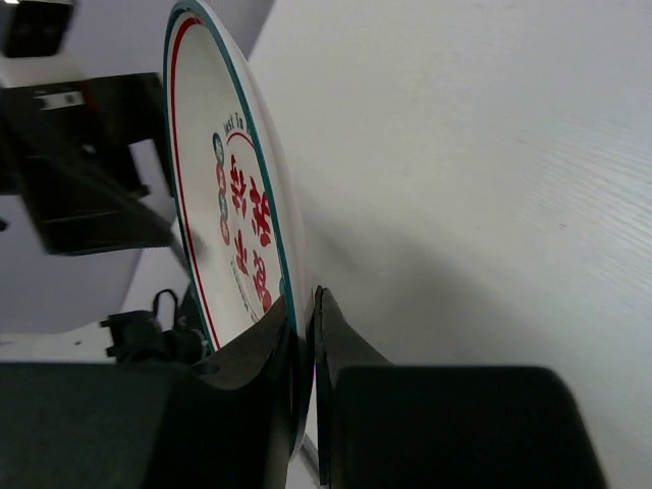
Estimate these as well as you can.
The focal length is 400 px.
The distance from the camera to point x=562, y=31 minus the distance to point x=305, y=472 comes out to -0.107 metres.
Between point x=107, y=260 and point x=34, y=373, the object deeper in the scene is point x=107, y=260.
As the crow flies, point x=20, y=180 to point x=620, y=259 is 0.404 metres.
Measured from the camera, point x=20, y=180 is 0.230 metres away.
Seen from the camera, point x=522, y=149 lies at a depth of 0.353 metres.
